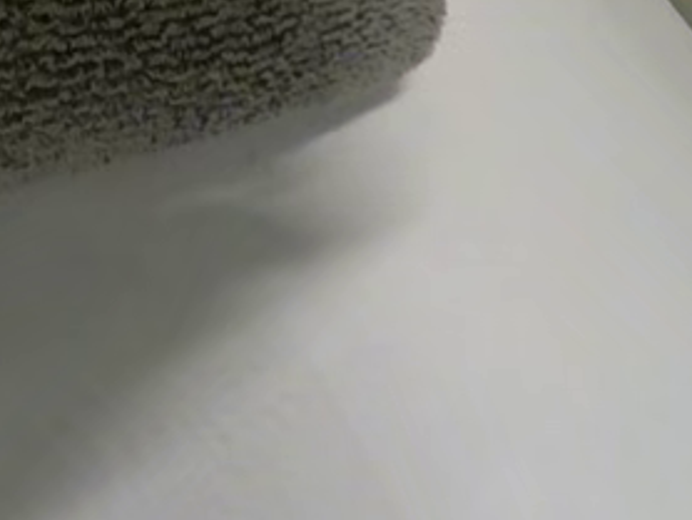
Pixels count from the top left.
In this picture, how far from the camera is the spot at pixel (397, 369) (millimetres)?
Roughly 217 millimetres.
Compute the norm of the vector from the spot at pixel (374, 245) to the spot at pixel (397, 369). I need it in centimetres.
Just about 3.4 centimetres.
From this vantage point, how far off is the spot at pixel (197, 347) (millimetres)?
Close to 181 millimetres.
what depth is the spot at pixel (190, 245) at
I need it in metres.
It's 0.193 metres away.
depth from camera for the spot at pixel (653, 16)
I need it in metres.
The camera is 0.609 metres from the spot at pixel (653, 16).
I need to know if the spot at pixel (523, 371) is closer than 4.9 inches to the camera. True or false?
False.
